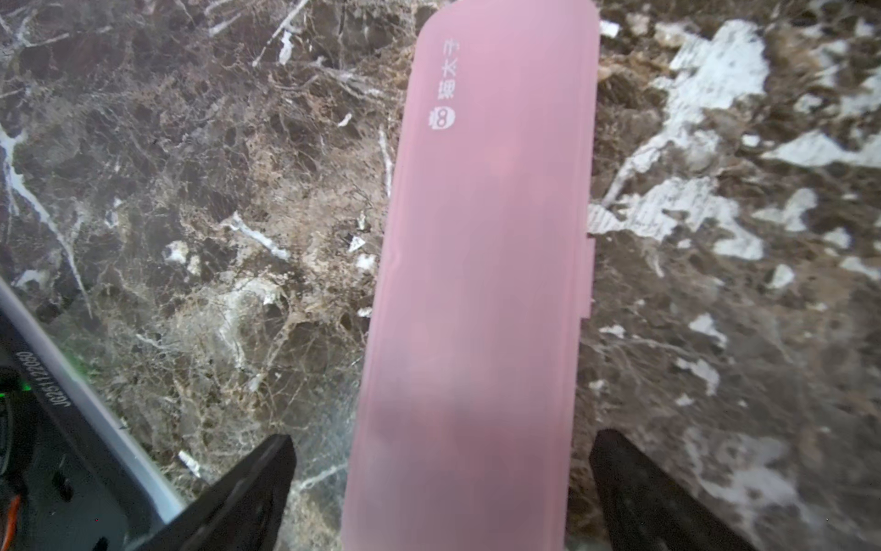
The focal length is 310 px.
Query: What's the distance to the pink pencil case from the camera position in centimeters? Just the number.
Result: 10.9
